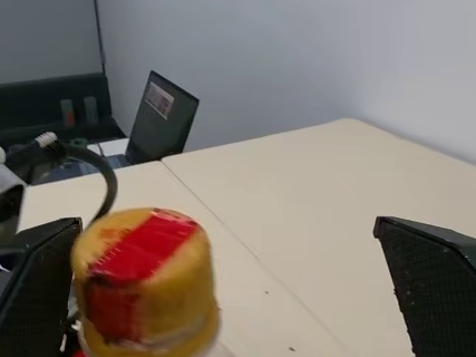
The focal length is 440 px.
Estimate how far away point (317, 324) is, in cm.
36.6
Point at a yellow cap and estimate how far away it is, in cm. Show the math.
Pixel: (141, 261)
Edge pixels: (78, 300), (213, 282)
Apparent size = sqrt((213 - 78)^2 + (300 - 282)^2) = 136 px
Real size ≈ 2.7 cm
Distance = focal length * real size / apparent size = 440 * 2.7 / 136 = 8.7 cm
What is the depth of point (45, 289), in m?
0.078
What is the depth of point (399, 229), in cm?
9.4
